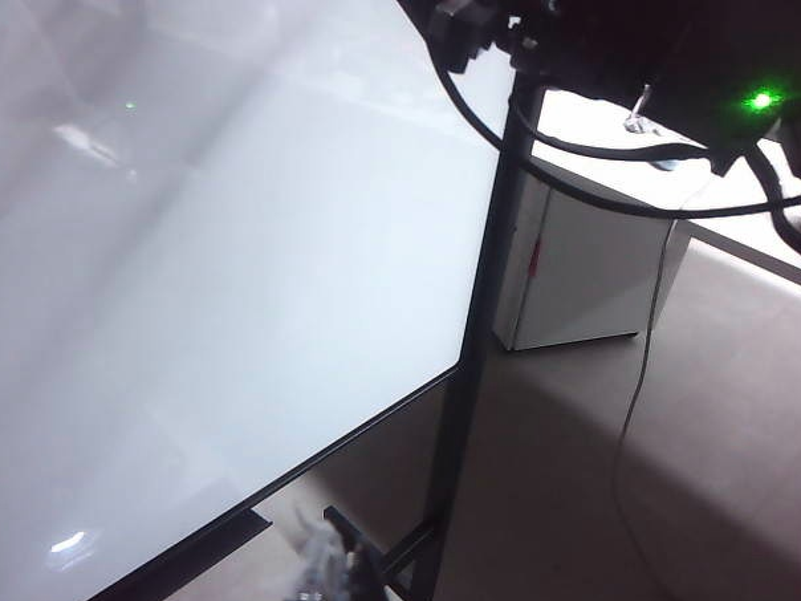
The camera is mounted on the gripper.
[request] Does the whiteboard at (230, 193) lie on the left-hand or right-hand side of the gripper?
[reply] left
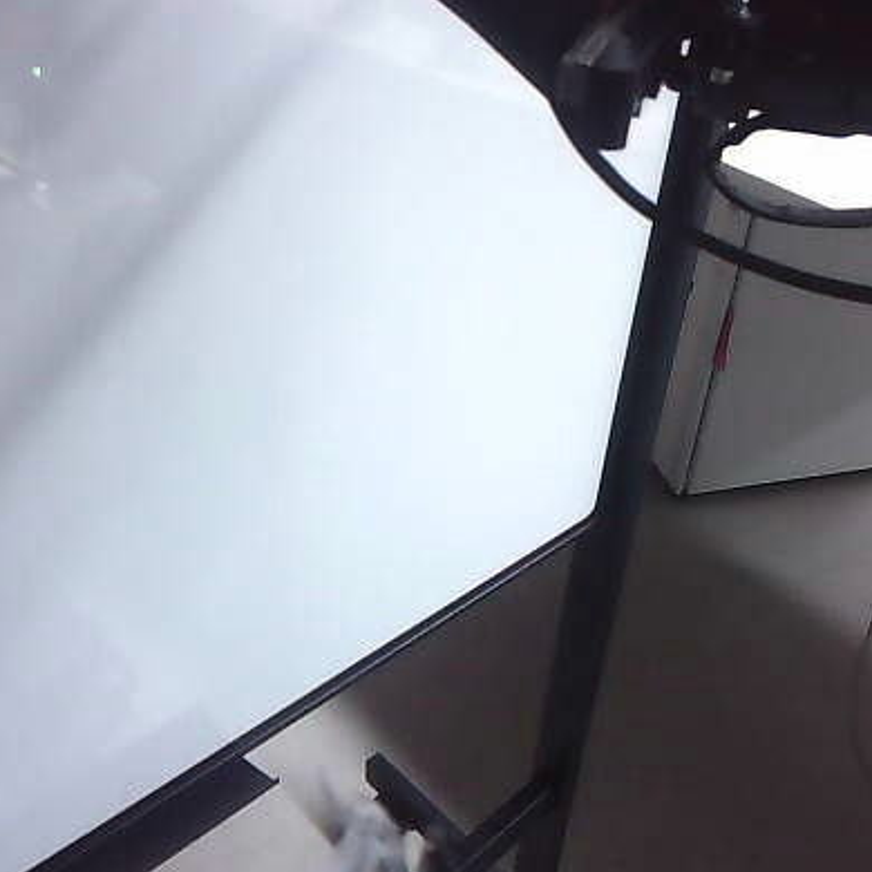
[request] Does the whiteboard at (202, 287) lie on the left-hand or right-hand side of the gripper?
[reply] left
